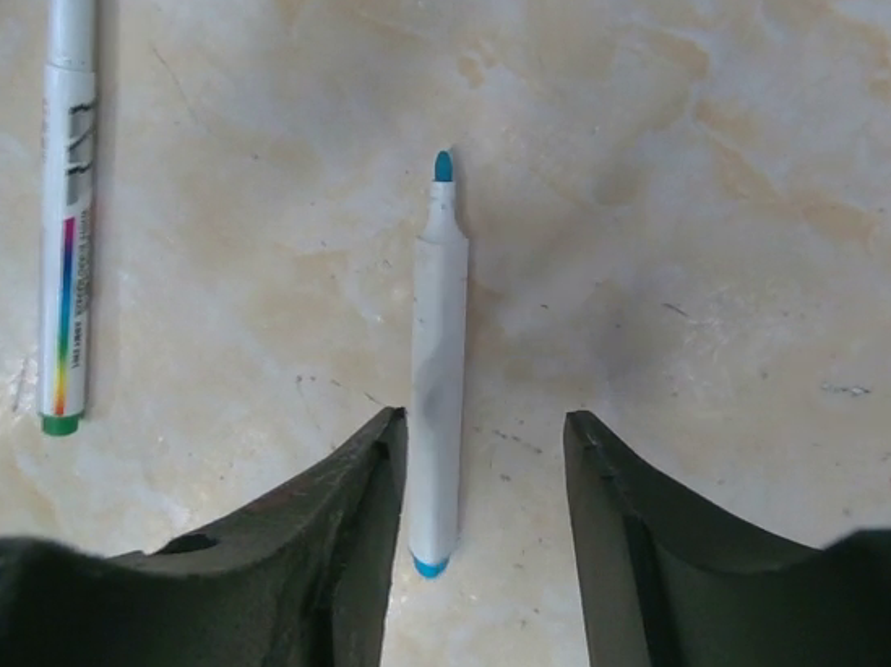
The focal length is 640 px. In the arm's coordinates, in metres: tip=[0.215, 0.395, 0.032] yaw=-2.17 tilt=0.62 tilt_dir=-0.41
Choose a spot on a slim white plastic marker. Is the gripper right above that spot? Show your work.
Slim white plastic marker: pixel (442, 247)
Going straight down, the gripper lands at: (497, 397)
Error right in the image: about -0.014 m
Error up in the image: about 0.038 m
Image right, in the arm's axes = (cos(yaw), sin(yaw)) = (cos(-2.17), sin(-2.17)) = (-0.564, -0.826)
Image up, in the arm's axes = (-sin(yaw), cos(yaw)) = (0.826, -0.564)
Move = error right * image right + error up * image up = -0.014 * (-0.564, -0.826) + 0.038 * (0.826, -0.564) = (0.039, -0.010) m
New position = tip + move = (0.215, 0.395) + (0.039, -0.010) = (0.254, 0.385) m
Length of the move = sqrt(0.039^2 + (-0.010)^2) = 0.040 m
Lined up (within 0.02 m)? 0.040 >= 0.02, so no
